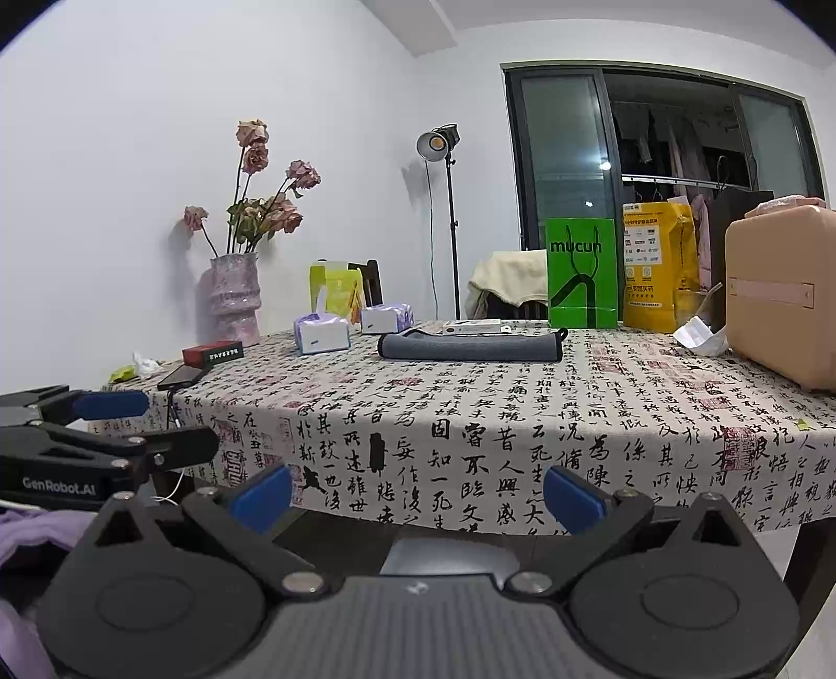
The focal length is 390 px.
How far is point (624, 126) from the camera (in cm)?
266.9
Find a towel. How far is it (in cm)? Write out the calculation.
Pixel: (471, 348)
Edges: (378, 345), (561, 345)
Size in the image = 561 - 378 = 183 px
True size ≈ 29.3 cm
Distance = focal length * true size / size in the image = 390 * 29.3 / 183 = 62.4 cm
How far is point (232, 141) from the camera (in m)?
0.908
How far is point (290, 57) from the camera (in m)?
1.043
